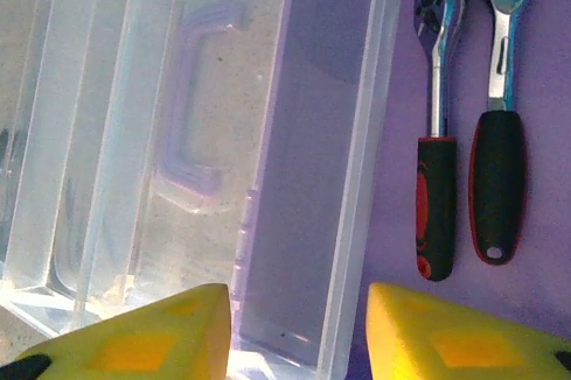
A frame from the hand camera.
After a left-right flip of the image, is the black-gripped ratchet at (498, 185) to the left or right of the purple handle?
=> left
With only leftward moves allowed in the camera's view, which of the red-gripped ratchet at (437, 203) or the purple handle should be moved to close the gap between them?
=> the red-gripped ratchet
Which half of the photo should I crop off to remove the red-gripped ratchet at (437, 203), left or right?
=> right
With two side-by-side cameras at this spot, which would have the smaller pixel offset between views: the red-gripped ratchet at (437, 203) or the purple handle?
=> the purple handle
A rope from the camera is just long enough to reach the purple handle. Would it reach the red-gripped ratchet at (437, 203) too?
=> yes
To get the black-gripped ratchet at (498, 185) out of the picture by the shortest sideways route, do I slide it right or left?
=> right
